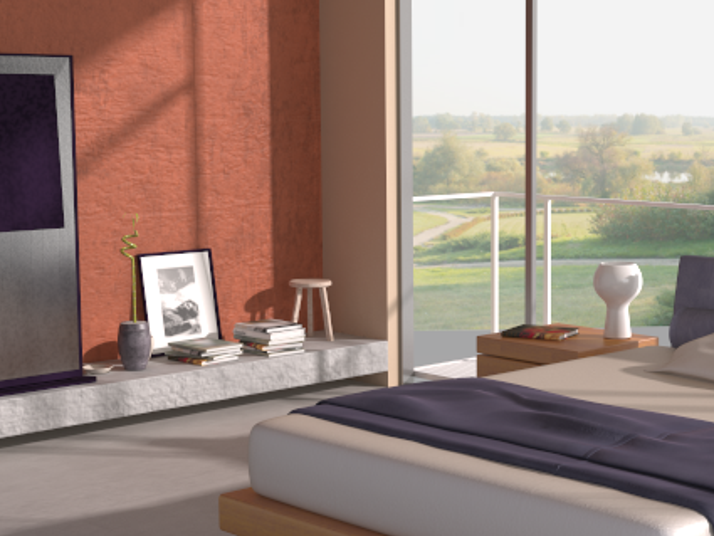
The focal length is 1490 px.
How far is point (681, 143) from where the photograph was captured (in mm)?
25392

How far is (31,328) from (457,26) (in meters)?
18.7

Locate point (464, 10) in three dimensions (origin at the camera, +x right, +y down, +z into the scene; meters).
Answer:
(1.82, -4.34, 25.09)

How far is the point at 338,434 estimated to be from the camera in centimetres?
488

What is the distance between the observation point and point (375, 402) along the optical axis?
5186 mm

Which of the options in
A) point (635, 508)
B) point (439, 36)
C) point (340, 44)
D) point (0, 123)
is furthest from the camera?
point (439, 36)

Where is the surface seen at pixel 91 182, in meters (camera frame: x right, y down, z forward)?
(-1.36, -0.44, 7.94)

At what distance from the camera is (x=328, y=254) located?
892 cm

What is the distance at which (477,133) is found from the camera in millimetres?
25329

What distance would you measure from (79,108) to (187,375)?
58.3 inches

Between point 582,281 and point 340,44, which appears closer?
point 340,44

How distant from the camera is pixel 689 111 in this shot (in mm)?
25325

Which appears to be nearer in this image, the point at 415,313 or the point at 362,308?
the point at 362,308

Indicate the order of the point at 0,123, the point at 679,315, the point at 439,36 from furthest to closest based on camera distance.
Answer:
the point at 439,36 > the point at 0,123 > the point at 679,315

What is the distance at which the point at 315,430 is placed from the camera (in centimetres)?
494

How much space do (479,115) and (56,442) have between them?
60.9ft

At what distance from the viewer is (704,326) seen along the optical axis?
6.17m

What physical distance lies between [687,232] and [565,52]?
12.4 feet

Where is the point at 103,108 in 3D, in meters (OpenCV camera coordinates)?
(-1.30, -0.83, 7.95)

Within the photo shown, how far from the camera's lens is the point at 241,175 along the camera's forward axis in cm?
854

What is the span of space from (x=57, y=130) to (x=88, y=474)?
1688 millimetres

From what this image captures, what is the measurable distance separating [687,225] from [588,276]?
195cm

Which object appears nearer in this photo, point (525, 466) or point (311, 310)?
point (525, 466)
